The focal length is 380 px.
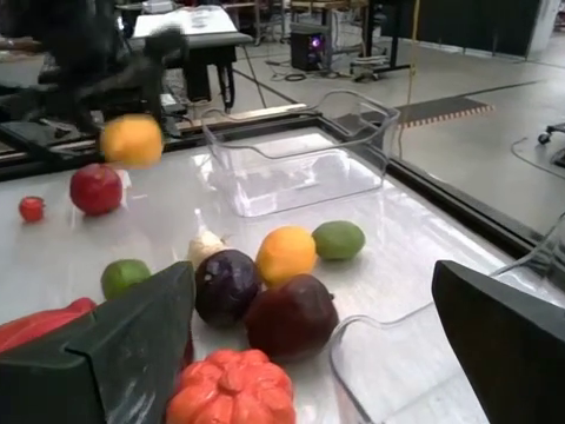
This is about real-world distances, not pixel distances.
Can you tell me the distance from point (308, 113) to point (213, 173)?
0.30 metres

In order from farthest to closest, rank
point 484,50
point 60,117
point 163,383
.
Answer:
point 484,50 → point 60,117 → point 163,383

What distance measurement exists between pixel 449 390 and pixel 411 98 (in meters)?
3.80

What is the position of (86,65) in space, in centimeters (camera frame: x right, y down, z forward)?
(-18.6, -13.9, 36.0)

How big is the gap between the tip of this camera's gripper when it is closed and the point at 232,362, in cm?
16.6

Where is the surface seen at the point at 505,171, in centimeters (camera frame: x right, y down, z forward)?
(138.5, -25.2, 238.1)

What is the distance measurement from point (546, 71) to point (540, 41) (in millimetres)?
521

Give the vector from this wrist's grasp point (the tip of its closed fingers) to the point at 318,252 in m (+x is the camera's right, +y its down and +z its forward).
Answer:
(0.029, 0.024, 0.303)

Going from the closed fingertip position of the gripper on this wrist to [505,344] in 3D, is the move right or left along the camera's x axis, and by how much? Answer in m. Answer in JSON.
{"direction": "right", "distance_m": 0.036}

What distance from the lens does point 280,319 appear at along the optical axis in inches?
11.09

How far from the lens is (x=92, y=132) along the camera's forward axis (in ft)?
1.27

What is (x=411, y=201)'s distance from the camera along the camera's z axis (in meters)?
0.52

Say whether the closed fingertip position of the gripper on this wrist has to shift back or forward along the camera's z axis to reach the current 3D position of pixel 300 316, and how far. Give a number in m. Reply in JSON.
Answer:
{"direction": "forward", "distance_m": 0.169}

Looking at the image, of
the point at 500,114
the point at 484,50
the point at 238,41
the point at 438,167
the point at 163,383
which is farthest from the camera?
the point at 484,50

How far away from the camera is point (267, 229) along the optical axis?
481 mm

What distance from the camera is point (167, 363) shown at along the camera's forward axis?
0.09 meters

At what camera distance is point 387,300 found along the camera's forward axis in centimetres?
36.6

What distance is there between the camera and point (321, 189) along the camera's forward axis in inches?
20.88

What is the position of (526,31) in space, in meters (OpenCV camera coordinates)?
(2.909, -2.154, 4.565)

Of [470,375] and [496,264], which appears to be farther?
[496,264]

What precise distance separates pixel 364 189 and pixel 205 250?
268 millimetres

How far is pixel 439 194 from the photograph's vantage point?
1.668 ft

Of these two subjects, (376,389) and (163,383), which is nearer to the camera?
(163,383)

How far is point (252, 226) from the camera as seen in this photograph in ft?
1.60

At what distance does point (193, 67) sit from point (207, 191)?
0.60m

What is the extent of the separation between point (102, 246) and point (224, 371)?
0.956ft

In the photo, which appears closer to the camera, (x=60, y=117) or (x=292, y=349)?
(x=292, y=349)
